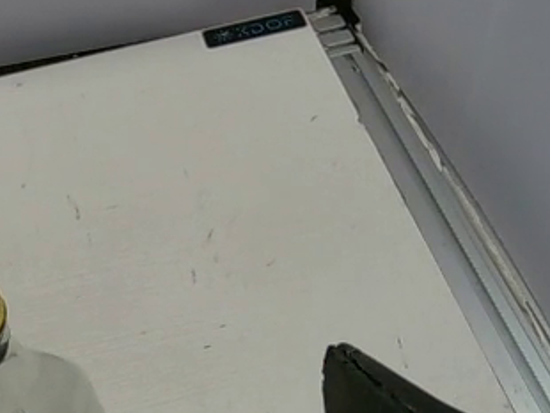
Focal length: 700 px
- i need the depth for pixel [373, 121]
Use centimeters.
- The camera is 70.8cm from pixel [373, 121].
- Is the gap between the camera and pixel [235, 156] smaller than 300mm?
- no
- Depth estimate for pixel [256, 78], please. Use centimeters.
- Approximately 73.0cm.
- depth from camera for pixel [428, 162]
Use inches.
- Close to 27.0in.
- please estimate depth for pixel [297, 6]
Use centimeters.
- It's about 82.0cm away.
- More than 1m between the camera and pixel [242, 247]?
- no
